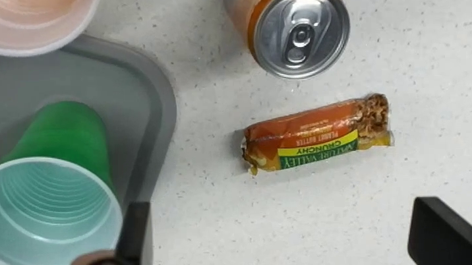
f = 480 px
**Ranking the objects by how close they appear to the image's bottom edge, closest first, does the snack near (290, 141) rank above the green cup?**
no

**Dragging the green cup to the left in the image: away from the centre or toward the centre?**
away from the centre

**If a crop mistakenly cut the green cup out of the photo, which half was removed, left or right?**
left

